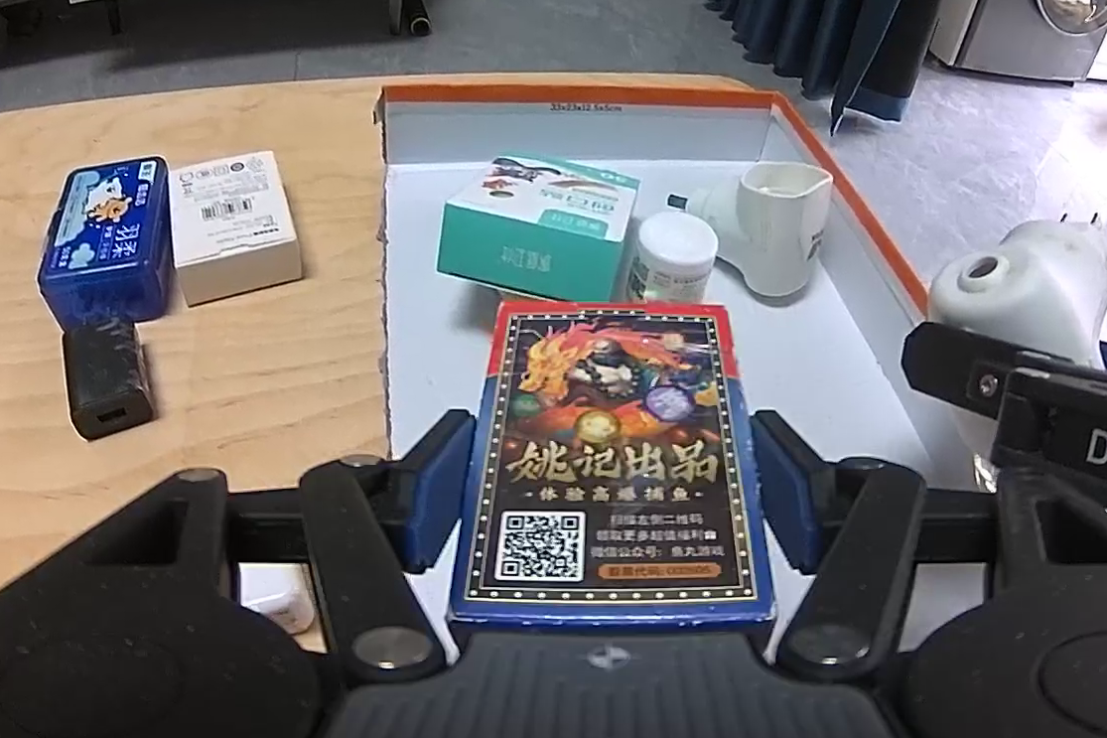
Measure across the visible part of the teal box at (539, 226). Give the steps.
Real size ≈ 7.2 cm
Edge pixels: (443, 212), (627, 240)
Size in the image = sqrt((627 - 443)^2 + (240 - 212)^2) = 186 px
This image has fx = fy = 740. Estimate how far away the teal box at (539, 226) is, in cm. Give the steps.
Depth = focal length * real size / size in the image = 740 * 7.2 / 186 = 28.6 cm
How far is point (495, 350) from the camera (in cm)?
16.3
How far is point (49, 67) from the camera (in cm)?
111.8
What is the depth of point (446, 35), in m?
1.374
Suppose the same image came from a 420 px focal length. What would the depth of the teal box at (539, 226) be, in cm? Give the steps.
Depth = focal length * real size / size in the image = 420 * 7.2 / 186 = 16.3 cm
